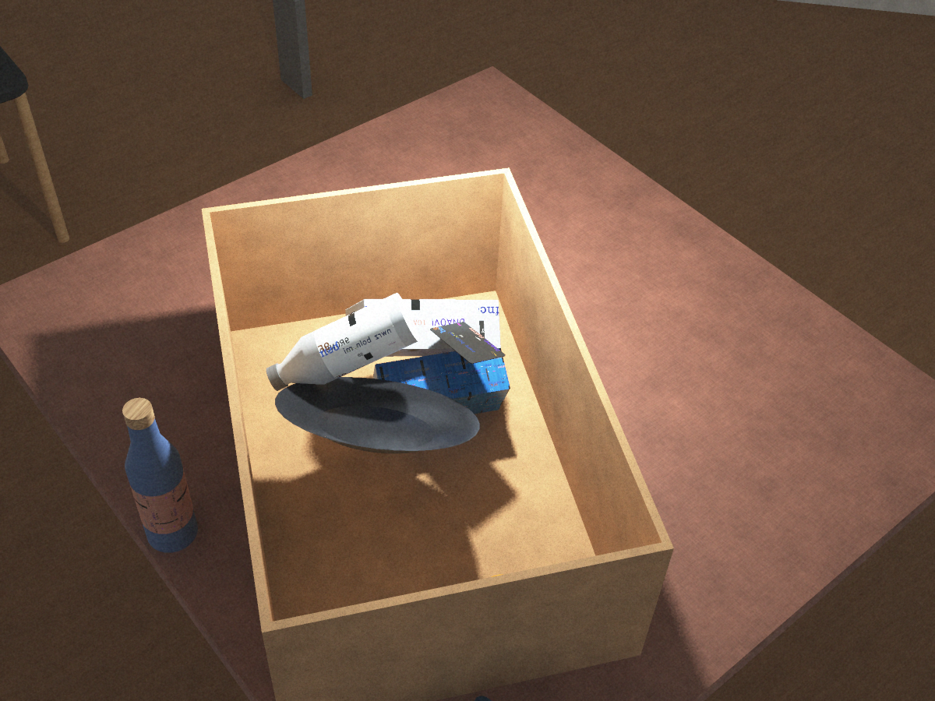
Question: Which of the card @ x=467, y=342 and the spot at pixel x=860, y=236 is the camera farther from?
Answer: spot at pixel x=860, y=236

Question: Which of the spot at pixel x=400, y=408 and the spot at pixel x=772, y=116 is the camera farther from?
Answer: spot at pixel x=772, y=116

Question: Can you tell how much farther the camera is from the spot at pixel x=7, y=24 than from the spot at pixel x=309, y=569, in meters? Number only.
Answer: 2.12

Question: Range to the plate @ x=378, y=415, in meters? Number only.
Answer: 1.31

